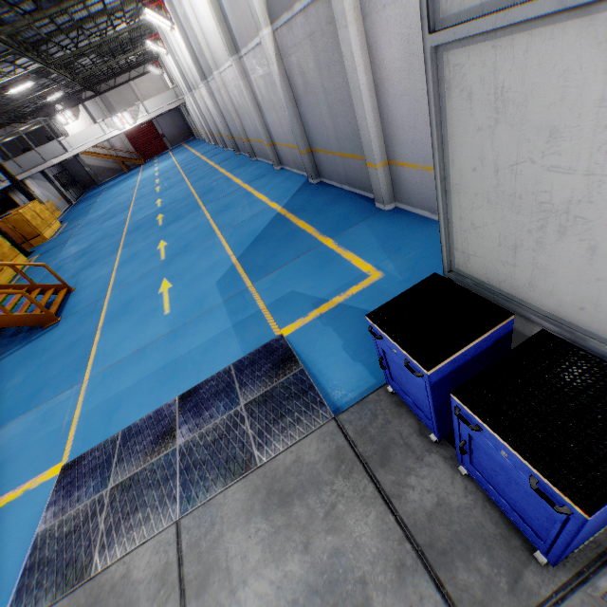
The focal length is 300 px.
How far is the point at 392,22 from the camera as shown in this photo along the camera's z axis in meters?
4.59

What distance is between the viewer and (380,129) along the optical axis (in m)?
6.08

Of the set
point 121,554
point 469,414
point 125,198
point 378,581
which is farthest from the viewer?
point 125,198

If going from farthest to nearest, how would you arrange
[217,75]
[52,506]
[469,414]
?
1. [217,75]
2. [52,506]
3. [469,414]

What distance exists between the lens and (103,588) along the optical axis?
3006 millimetres

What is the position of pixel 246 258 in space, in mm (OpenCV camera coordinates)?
(-1491, -1171, 7887)

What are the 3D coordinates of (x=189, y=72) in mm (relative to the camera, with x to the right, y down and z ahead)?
(-7514, -15183, 19953)

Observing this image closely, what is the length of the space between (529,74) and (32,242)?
2805 cm

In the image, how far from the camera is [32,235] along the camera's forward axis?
20.9 m

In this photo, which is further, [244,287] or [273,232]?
[273,232]

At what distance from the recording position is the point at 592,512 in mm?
1356

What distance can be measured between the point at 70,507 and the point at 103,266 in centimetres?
1000

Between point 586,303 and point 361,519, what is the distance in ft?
7.94

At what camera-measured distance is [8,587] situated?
11.8ft

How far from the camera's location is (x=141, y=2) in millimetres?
19172

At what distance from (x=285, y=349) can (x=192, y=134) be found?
46.5 metres

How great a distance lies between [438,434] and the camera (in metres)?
2.71

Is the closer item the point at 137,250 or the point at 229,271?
the point at 229,271

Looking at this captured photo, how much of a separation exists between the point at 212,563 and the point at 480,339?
310cm

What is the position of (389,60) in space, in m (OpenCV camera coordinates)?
(1.42, -4.02, 5.02)

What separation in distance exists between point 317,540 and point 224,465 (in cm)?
139

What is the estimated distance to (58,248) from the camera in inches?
696

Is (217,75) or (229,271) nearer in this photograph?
(229,271)
